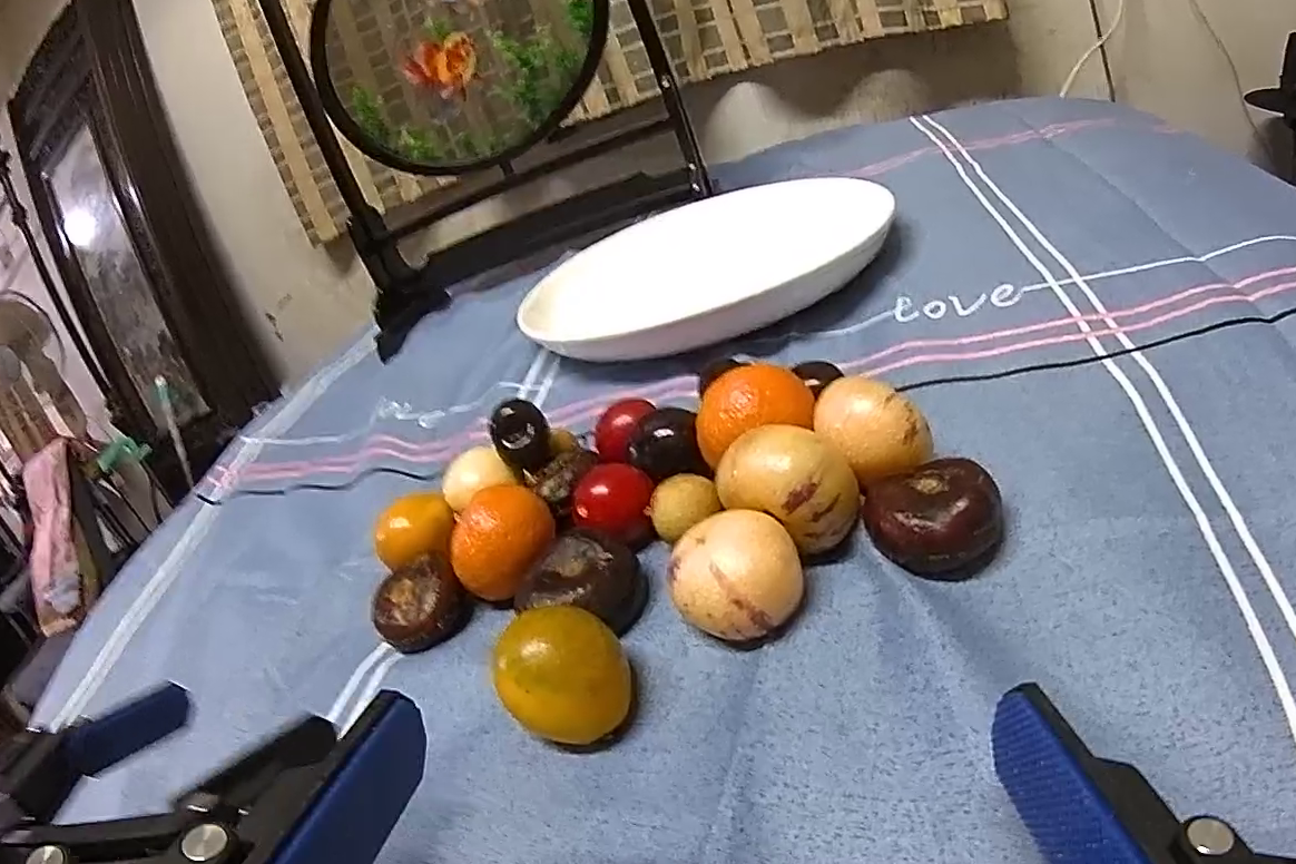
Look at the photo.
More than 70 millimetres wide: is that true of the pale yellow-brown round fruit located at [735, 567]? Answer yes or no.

No.

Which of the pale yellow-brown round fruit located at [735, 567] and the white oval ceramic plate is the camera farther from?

The white oval ceramic plate.

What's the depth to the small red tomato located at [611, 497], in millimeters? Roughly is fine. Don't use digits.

Two hundred forty-eight millimetres.

